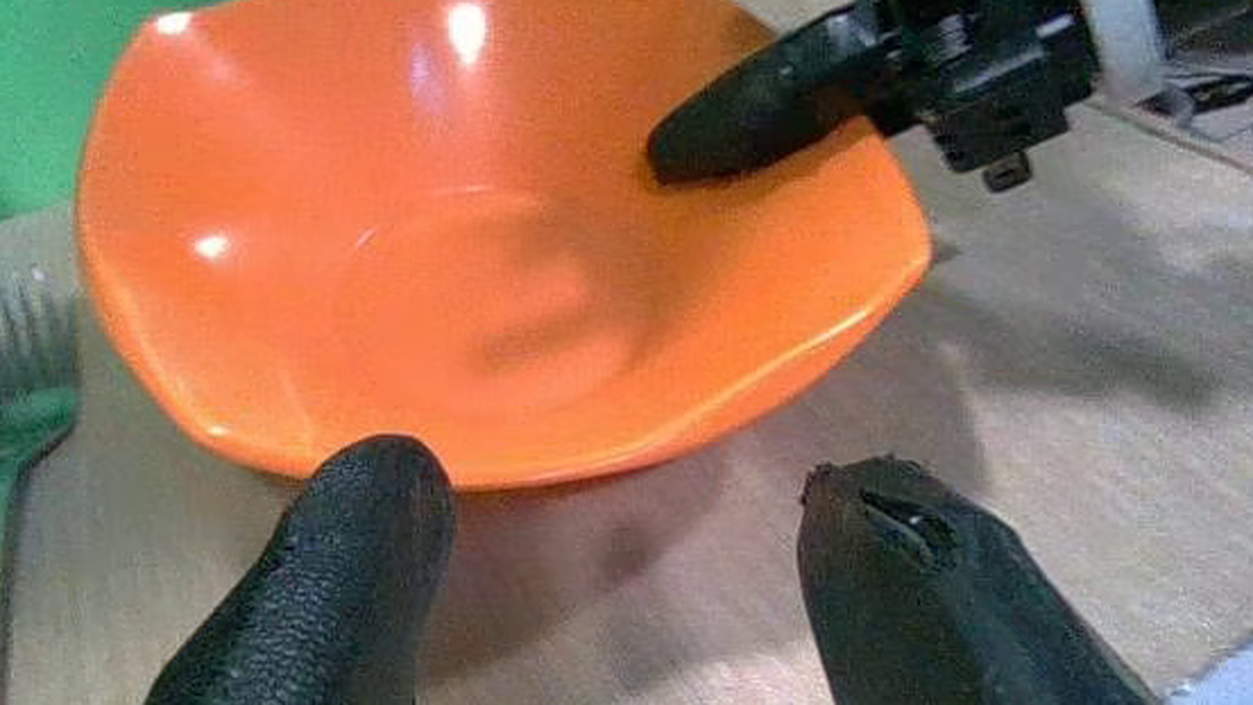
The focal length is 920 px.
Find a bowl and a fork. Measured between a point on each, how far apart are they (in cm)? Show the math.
Bowl: pixel (374, 211), depth ≈ 29.2 cm
Fork: pixel (28, 332), depth ≈ 29.7 cm
Difference in the image plane ≈ 12.0 cm
Depth difference = 29.7 - 29.2 = 0.5 cm
Total distance = sqrt(difference in the image plane^2 + depth difference^2) = sqrt(12.0^2 + 0.5^2) = 12.0 cm
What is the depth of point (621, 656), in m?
0.193
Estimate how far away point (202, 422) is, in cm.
18.1
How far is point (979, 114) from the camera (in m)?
0.196
